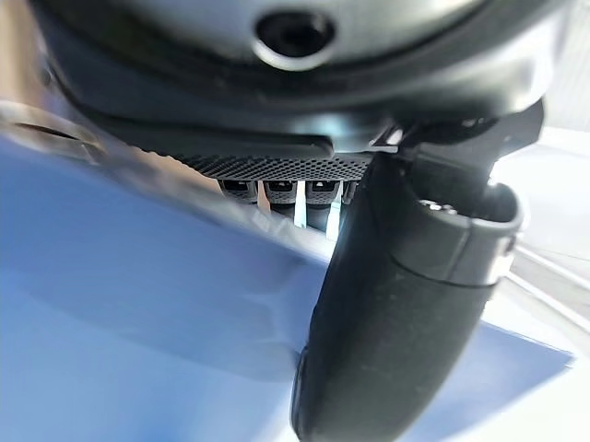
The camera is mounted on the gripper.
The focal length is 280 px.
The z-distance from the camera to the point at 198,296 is 115 mm.
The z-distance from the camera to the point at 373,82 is 49 mm.
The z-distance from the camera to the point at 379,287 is 60 mm.
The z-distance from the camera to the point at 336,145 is 63 mm.
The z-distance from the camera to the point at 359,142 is 61 mm.
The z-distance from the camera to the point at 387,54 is 48 mm.
